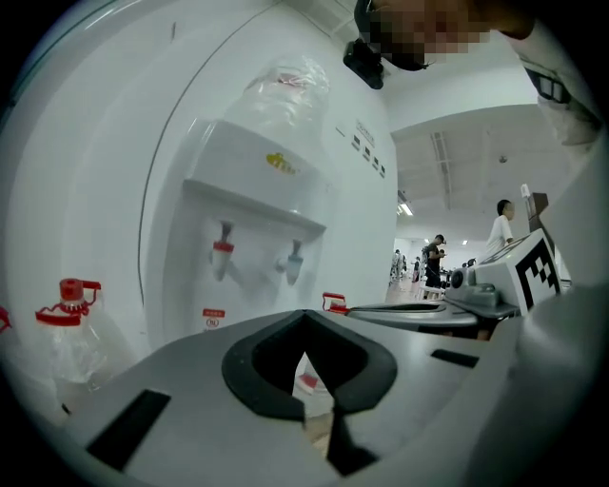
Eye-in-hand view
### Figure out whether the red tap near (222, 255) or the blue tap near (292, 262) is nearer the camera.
red tap

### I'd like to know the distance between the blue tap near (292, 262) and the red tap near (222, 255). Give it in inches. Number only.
4.0

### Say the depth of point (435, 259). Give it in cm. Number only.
250.8

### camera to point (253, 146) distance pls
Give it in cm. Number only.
18.1

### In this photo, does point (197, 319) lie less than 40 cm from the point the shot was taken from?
yes

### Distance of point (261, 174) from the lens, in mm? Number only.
192

